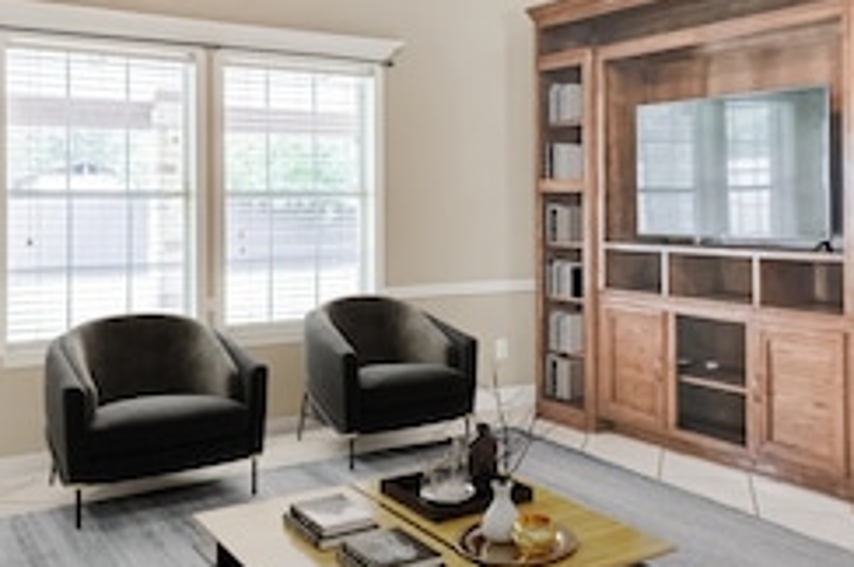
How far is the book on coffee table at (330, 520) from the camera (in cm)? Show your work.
Edge pixels: (288, 529), (369, 505)
True size ≈ 26.4 cm
Size in the image = √((369 − 288)² + (529 − 505)²) = 84 px
Focal length ≈ 950 px
Depth = focal length × true size ÷ size in the image = 950 × 26.4 ÷ 84 = 298.6 cm
